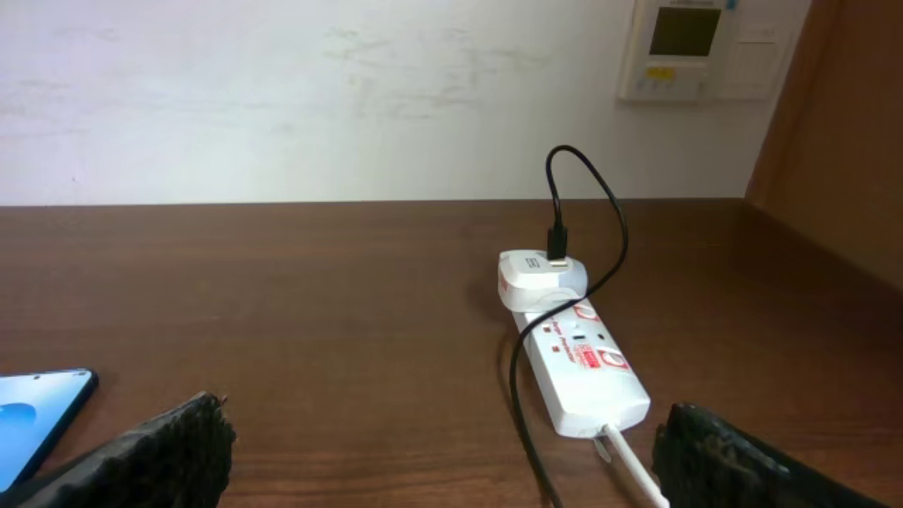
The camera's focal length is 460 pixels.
> How far are you from the phone at pixel <45, 395>? Measure from the fingertips. A rough figure will do.
34cm
